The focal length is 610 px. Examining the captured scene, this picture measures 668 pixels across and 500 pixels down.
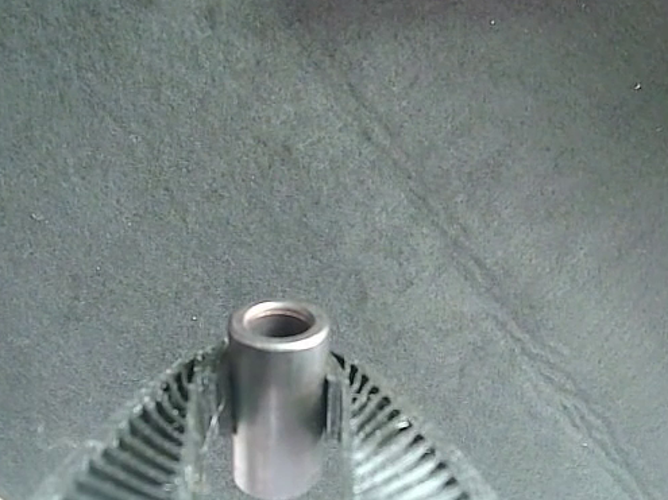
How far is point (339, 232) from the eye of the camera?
29.1cm

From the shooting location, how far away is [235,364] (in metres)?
0.119

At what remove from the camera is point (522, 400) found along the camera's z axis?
1.106 feet

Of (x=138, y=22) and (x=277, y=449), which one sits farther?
(x=138, y=22)

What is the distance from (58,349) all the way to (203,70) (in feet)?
0.430

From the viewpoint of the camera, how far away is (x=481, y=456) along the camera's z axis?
1.062 feet

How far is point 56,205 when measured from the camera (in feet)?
0.774

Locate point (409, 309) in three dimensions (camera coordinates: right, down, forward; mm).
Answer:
(37, 30, 307)

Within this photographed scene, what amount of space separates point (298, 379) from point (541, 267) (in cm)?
25.8

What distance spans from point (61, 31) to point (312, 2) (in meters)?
0.112

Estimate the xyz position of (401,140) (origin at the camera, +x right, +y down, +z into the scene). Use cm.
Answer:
(3.3, -5.4, 30.7)

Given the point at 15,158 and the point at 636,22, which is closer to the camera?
the point at 15,158

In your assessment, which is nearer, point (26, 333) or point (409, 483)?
point (409, 483)

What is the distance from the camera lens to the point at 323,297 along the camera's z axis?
0.939ft

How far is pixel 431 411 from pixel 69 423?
6.76 inches

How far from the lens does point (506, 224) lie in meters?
0.335

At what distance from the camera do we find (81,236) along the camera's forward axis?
0.787 feet

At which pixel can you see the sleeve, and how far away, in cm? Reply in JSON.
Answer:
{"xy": [280, 399], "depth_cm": 11.8}
